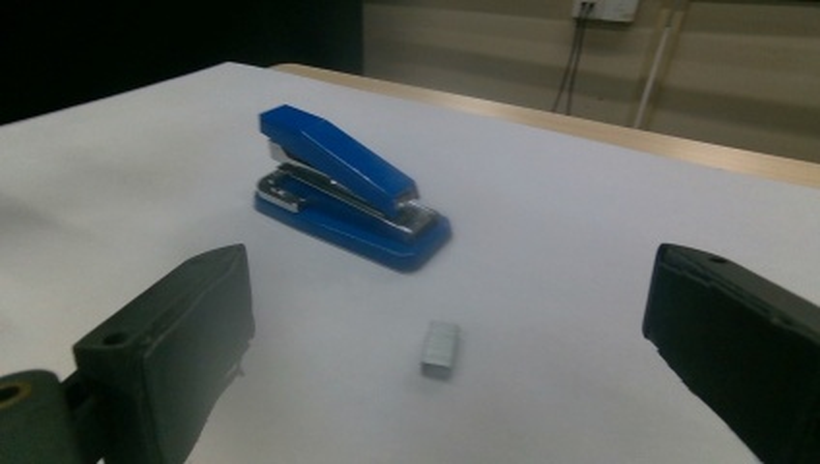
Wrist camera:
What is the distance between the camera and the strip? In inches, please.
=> 7.4 in, roughly.
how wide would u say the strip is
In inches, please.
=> I'd estimate 0.6 in.
